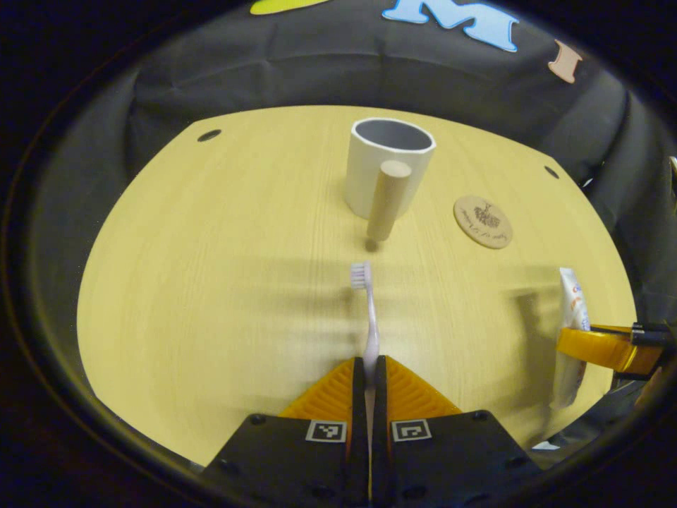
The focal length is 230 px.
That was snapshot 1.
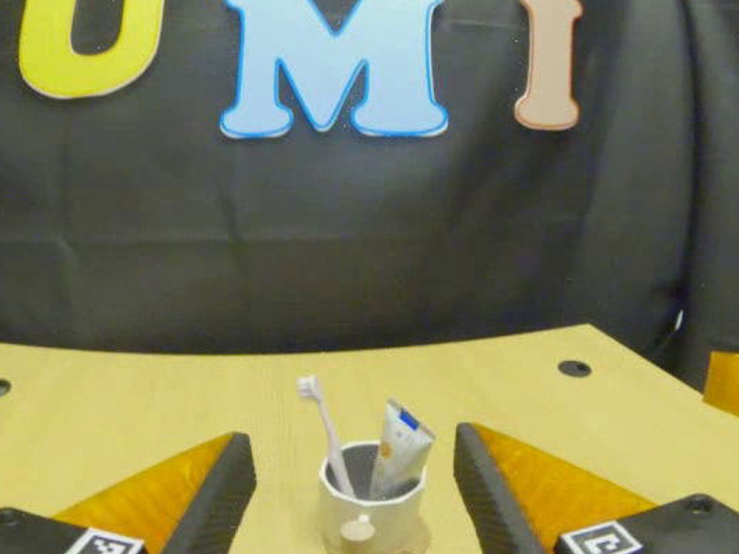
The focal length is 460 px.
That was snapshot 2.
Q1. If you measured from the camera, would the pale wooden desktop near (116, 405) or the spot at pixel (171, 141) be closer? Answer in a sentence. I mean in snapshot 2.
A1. The pale wooden desktop near (116, 405) is nearer.

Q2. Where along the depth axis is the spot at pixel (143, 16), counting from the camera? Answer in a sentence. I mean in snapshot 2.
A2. The camera is 53.3 cm from the spot at pixel (143, 16).

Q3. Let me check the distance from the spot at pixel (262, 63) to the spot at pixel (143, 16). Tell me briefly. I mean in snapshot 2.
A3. roughly 23.1 cm

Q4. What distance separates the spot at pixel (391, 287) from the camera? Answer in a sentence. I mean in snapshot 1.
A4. The camera is 20.0 cm from the spot at pixel (391, 287).

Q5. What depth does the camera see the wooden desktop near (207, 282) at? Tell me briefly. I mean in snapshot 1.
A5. Roughly 19.5 cm from the viewpoint.

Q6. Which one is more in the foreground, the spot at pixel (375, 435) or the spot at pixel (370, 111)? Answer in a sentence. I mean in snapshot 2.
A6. It looks like the spot at pixel (375, 435) is nearer.

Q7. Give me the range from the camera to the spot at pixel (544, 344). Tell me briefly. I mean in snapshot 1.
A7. About 15.6 cm from the camera.

